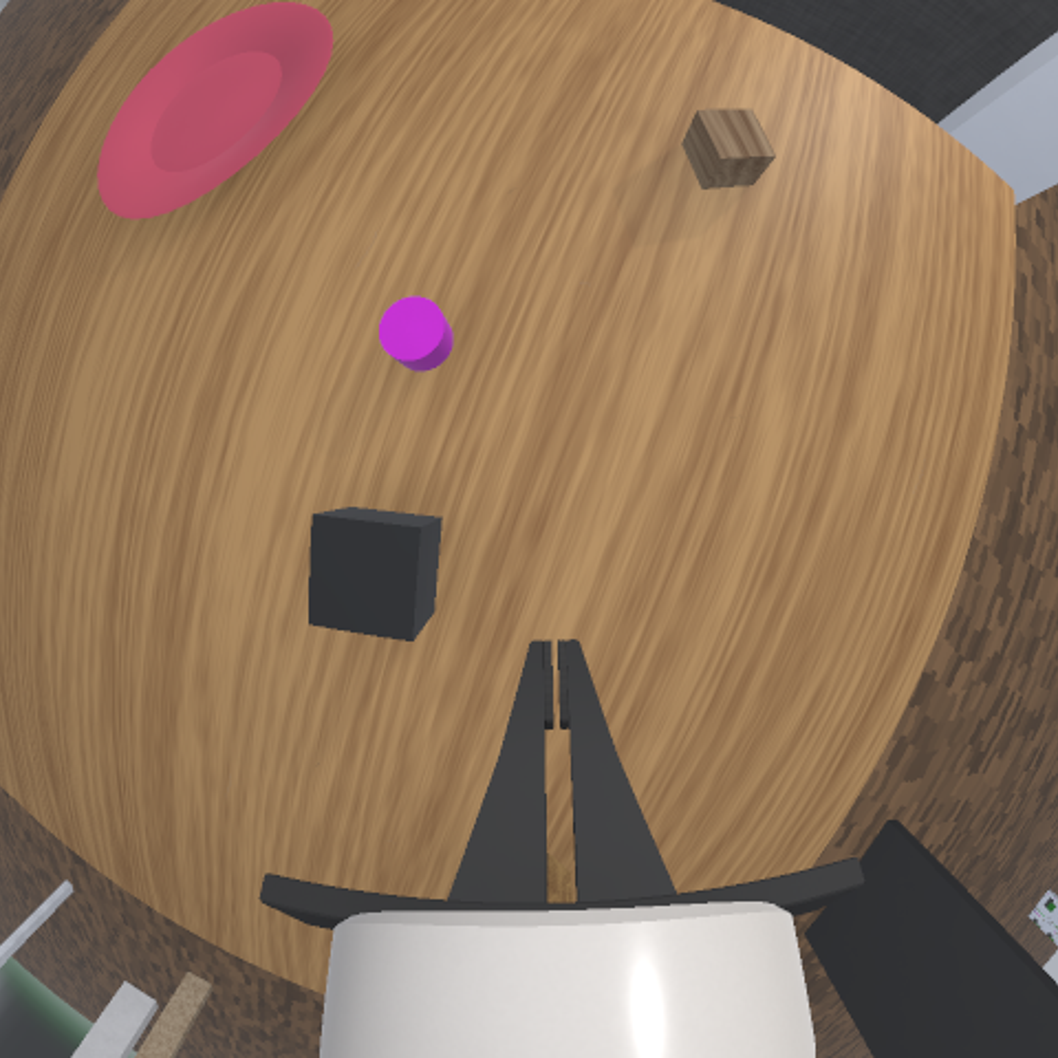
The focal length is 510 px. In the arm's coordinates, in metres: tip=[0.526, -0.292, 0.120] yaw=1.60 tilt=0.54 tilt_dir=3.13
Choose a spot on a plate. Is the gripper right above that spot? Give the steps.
Plate: pixel (212, 106)
Where the gripper would land: (546, 564)
Gap right in the picture ≈ -0.209 m
Gap up in the picture ≈ 0.295 m
Picture right, in the arm's axes = (cos(yaw), sin(yaw)) = (cos(1.60), sin(1.60)) = (-0.029, 1.000)
Picture up, in the arm's axes = (-sin(yaw), cos(yaw)) = (-1.000, -0.029)
Move = gap right · picture right + gap up · picture up = -0.209 · (-0.029, 1.000) + 0.295 · (-1.000, -0.029) = (-0.289, -0.218) m
New position = tip + move = (0.526, -0.292) + (-0.289, -0.218) = (0.237, -0.510) m
Length of the move = √((-0.289)² + (-0.218)²) = 0.362 m
Lined up (within 0.02 m)? 0.362 ≥ 0.02, so no
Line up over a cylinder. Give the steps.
Cylinder: pixel (415, 333)
Where the gripper would land: (546, 564)
Gap right in the picture ≈ -0.053 m
Gap up in the picture ≈ 0.104 m
Picture right, in the arm's axes = (cos(yaw), sin(yaw)) = (cos(1.60), sin(1.60)) = (-0.029, 1.000)
Picture up, in the arm's axes = (-sin(yaw), cos(yaw)) = (-1.000, -0.029)
Move = gap right · picture right + gap up · picture up = -0.053 · (-0.029, 1.000) + 0.104 · (-1.000, -0.029) = (-0.102, -0.056) m
New position = tip + move = (0.526, -0.292) + (-0.102, -0.056) = (0.424, -0.348) m
Length of the move = √((-0.102)² + (-0.056)²) = 0.116 m
Already lined up (within 0.02 m)? 0.116 ≥ 0.02, so no
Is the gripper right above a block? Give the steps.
Block: pixel (373, 571)
Where the gripper would land: (546, 564)
Gap right in the picture ≈ -0.068 m
Gap up in the picture ≈ 0.007 m
Picture right, in the arm's axes = (cos(yaw), sin(yaw)) = (cos(1.60), sin(1.60)) = (-0.029, 1.000)
Picture up, in the arm's axes = (-sin(yaw), cos(yaw)) = (-1.000, -0.029)
Move = gap right · picture right + gap up · picture up = -0.068 · (-0.029, 1.000) + 0.007 · (-1.000, -0.029) = (-0.005, -0.068) m
New position = tip + move = (0.526, -0.292) + (-0.005, -0.068) = (0.521, -0.360) m
Length of the move = √((-0.005)² + (-0.068)²) = 0.068 m
Lined up (within 0.02 m)? 0.068 ≥ 0.02, so no
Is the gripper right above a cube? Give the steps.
Cube: pixel (728, 148)
Where the gripper would land: (546, 564)
Gap right in the picture ≈ 0.090 m
Gap up in the picture ≈ 0.198 m
Picture right, in the arm's axes = (cos(yaw), sin(yaw)) = (cos(1.60), sin(1.60)) = (-0.029, 1.000)
Picture up, in the arm's axes = (-sin(yaw), cos(yaw)) = (-1.000, -0.029)
Move = gap right · picture right + gap up · picture up = 0.090 · (-0.029, 1.000) + 0.198 · (-1.000, -0.029) = (-0.201, 0.084) m
New position = tip + move = (0.526, -0.292) + (-0.201, 0.084) = (0.325, -0.208) m
Length of the move = √((-0.201)² + 0.084²) = 0.218 m
Lined up (within 0.02 m)? 0.218 ≥ 0.02, so no
